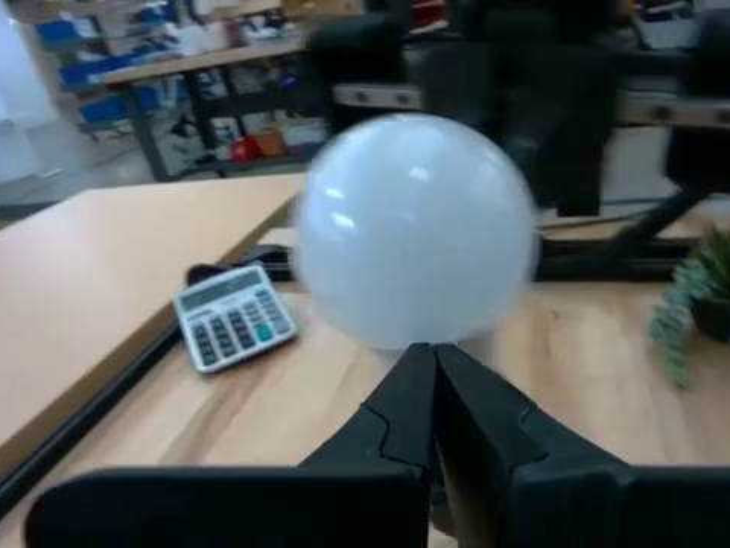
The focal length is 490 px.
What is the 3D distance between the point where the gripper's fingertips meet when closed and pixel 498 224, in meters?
0.036

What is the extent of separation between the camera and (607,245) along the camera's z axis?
565mm

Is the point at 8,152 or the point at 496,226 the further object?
the point at 8,152

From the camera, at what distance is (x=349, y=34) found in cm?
20.5

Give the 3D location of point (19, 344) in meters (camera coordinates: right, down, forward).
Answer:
(-0.479, 0.098, 0.701)

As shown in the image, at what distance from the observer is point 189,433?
1.583 ft

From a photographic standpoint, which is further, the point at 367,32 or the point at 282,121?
the point at 282,121

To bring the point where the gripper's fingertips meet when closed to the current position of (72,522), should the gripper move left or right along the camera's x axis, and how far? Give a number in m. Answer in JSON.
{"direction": "left", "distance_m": 0.036}

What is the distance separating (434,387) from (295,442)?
393 mm

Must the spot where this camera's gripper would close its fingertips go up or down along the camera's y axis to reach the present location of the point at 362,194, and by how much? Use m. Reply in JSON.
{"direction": "up", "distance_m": 0.039}

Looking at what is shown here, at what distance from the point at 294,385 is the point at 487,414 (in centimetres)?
46.2

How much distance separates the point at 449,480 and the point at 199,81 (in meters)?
3.623

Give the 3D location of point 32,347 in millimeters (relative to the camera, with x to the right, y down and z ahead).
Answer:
(-449, 100, 684)

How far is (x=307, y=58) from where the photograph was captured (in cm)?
21.7

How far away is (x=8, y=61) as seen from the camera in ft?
15.978

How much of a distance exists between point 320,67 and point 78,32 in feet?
19.430

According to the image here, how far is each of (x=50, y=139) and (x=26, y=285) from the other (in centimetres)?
519.4

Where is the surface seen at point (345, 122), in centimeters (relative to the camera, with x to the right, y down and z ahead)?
(-0.9, -7.3, 23.9)

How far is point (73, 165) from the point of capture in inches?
206.24

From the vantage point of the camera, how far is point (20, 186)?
16.200ft

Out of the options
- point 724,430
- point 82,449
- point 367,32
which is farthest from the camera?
point 82,449

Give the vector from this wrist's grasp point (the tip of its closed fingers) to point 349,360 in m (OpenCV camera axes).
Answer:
(-0.032, 0.073, 0.426)

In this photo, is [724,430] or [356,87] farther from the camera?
[724,430]

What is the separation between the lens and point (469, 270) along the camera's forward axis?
11.5 cm

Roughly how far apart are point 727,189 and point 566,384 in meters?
0.298

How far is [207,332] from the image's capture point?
599 mm

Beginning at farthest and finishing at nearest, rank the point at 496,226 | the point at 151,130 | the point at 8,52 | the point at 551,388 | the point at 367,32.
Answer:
the point at 8,52, the point at 151,130, the point at 551,388, the point at 367,32, the point at 496,226
